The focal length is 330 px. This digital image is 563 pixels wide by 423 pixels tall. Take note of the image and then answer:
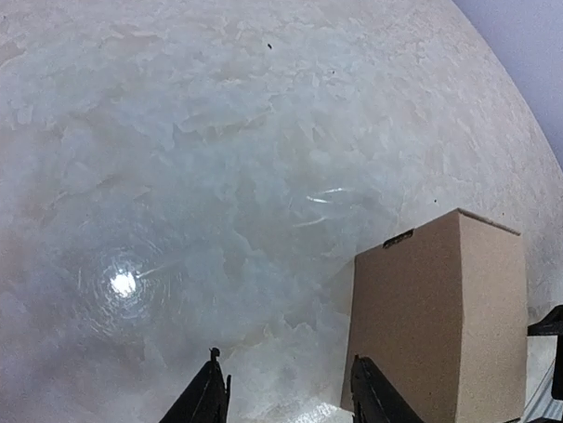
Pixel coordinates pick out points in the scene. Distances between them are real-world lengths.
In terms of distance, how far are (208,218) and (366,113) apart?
180 mm

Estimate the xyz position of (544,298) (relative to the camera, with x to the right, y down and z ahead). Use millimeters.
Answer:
(338, 113, 316)

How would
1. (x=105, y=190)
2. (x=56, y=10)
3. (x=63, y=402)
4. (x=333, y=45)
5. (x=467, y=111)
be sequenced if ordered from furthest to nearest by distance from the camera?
1. (x=467, y=111)
2. (x=333, y=45)
3. (x=56, y=10)
4. (x=105, y=190)
5. (x=63, y=402)

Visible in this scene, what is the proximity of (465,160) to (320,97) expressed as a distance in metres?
0.19

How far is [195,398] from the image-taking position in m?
0.07

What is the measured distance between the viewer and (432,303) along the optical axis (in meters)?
0.14

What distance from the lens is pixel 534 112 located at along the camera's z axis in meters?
0.54

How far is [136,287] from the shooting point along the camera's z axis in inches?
6.91

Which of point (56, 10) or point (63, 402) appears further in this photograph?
point (56, 10)

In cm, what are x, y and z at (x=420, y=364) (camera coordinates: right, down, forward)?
(6.7, 7.4, 13.7)

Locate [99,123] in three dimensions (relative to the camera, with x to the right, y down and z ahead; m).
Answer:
(-0.126, -0.061, 0.199)

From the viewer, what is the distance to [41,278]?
0.15 meters

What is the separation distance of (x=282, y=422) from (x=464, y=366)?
0.12 m

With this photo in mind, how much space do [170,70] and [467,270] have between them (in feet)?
0.80

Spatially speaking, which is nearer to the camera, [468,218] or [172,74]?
[468,218]

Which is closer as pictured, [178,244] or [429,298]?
[429,298]

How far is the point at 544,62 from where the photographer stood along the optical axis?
18.82 inches

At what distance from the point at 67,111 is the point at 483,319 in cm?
28.3

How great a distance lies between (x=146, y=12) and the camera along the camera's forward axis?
0.24 meters

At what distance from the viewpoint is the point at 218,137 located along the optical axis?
22.8 centimetres

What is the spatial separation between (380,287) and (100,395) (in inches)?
7.07

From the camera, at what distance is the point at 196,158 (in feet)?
0.71

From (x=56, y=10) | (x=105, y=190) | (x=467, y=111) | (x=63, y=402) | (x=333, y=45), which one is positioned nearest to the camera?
(x=63, y=402)
